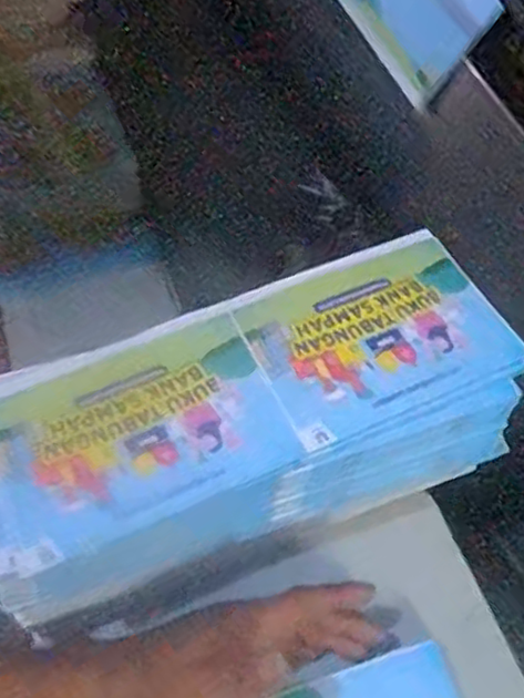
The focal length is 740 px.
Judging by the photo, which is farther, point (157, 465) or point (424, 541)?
point (424, 541)

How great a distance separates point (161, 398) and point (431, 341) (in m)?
0.166

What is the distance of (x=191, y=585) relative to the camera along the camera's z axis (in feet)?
1.528

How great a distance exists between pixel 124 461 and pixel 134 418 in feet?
0.089

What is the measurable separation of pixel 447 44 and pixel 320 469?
0.396 m

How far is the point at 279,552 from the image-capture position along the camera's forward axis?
488mm

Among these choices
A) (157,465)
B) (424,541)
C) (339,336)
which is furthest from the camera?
(424,541)

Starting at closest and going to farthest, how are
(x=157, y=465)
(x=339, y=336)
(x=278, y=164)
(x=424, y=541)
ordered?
(x=157, y=465) → (x=339, y=336) → (x=424, y=541) → (x=278, y=164)

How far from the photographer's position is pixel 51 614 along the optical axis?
1.461 feet

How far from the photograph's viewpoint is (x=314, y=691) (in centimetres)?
43.9

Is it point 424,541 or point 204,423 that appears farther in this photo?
point 424,541

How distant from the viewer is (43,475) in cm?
40.8

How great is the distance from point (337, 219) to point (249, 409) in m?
0.295

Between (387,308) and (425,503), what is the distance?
151mm

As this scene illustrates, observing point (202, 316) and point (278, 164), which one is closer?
point (202, 316)

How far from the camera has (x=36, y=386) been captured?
439 mm

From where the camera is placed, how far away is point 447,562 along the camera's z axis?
52.0 centimetres

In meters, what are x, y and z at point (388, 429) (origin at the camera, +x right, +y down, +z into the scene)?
(0.073, 0.046, 0.425)

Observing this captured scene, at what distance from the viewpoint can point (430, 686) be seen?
43.6 cm

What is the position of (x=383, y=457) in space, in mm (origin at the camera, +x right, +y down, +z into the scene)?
(72, 64, 436)

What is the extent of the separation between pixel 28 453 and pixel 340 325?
19.7 cm

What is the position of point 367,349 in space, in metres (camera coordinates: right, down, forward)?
(0.064, 0.000, 0.449)

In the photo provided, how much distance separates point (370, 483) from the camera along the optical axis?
458 mm
